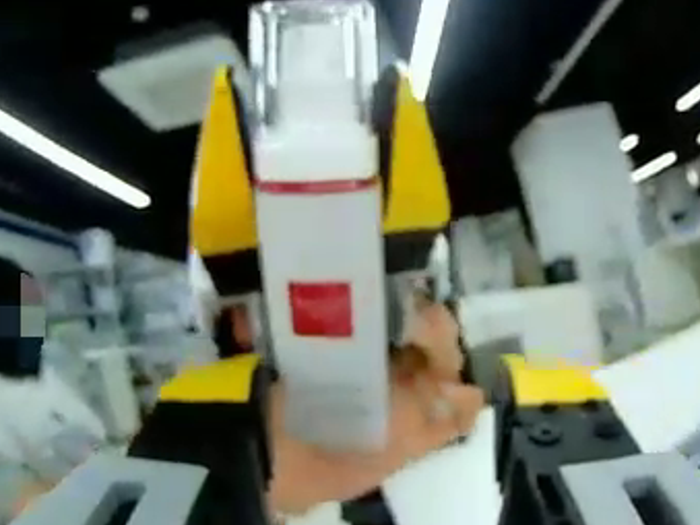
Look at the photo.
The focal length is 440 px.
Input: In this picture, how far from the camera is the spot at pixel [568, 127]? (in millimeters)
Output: I'd estimate 4023 millimeters.
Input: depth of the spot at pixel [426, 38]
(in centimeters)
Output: It's about 263.2 centimeters away.
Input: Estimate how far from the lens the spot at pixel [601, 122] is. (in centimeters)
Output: Roughly 383.1 centimeters.
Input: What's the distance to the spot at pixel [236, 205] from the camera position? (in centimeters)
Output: About 10.7 centimeters.
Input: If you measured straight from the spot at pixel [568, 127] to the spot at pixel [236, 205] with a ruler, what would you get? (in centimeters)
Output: roughly 474.5 centimeters
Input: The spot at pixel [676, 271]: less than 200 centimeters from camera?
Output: no
